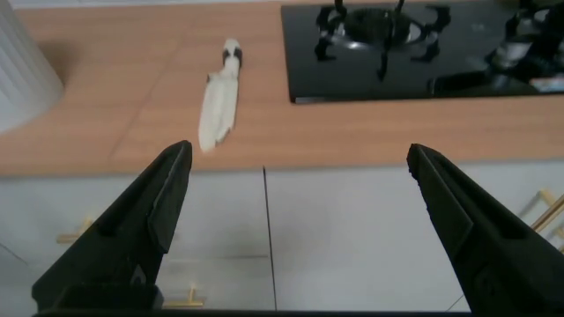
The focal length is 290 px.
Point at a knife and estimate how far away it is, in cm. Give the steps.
Position in the image: (222, 88)
Edge pixels: (204, 93), (236, 98)
Apparent size = sqrt((236 - 204)^2 + (98 - 93)^2) = 32 px
Actual size ≈ 4.2 cm
Distance = focal length * actual size / apparent size = 290 * 4.2 / 32 = 38.1 cm
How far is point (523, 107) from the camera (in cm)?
35.5
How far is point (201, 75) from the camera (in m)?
0.421
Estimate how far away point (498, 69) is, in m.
0.415
